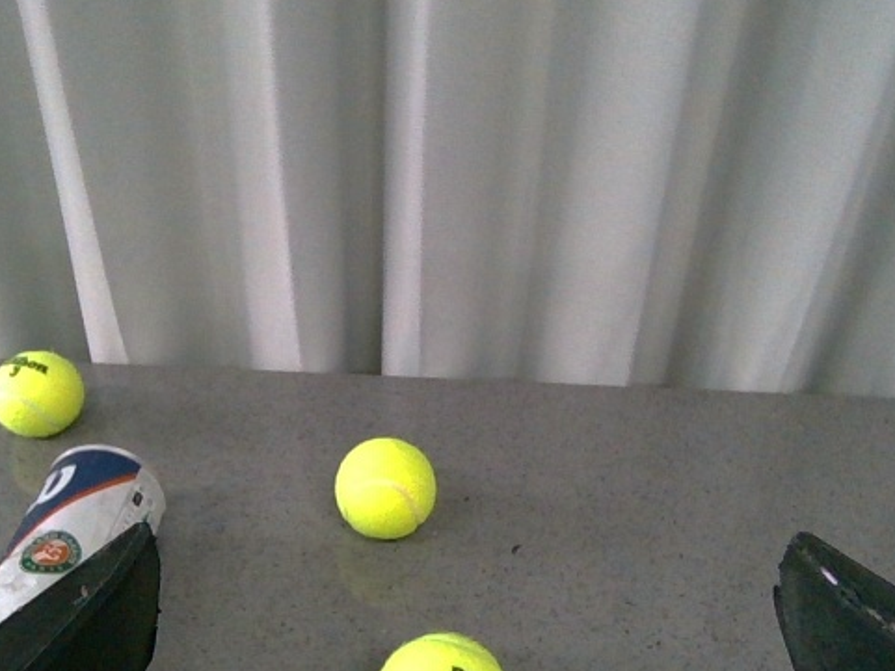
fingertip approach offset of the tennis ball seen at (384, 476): 12 inches
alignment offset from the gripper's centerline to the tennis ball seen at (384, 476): 1 inch left, 9 inches down
